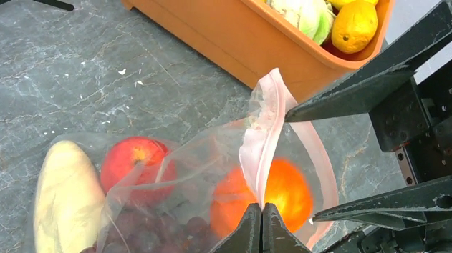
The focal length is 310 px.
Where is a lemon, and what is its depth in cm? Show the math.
Location: (355, 24)
Opposite edges: (336, 17), (373, 35)
Span in pixels = sqrt((373 - 336)^2 + (35 - 17)^2) = 41 px
Real span ≈ 5.7 cm
Depth = focal length * real span / span in pixels = 310 * 5.7 / 41 = 43.1 cm
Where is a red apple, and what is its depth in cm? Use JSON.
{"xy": [135, 150], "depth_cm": 31.5}
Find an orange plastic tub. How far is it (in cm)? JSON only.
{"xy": [237, 31], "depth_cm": 38.2}
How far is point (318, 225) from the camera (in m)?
0.236
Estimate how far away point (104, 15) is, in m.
0.421
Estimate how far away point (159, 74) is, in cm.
43.5
